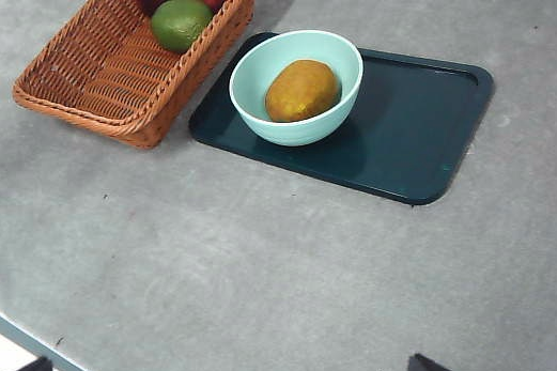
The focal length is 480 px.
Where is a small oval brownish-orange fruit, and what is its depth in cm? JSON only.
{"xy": [303, 89], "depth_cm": 43.8}
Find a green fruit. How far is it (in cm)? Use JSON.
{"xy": [180, 21], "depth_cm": 51.8}
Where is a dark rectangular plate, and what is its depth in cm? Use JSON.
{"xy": [413, 127], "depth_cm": 44.3}
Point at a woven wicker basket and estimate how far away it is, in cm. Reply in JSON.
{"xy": [119, 80], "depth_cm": 57.1}
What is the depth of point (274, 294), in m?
0.40
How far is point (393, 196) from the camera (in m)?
0.41
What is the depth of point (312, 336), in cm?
37.5
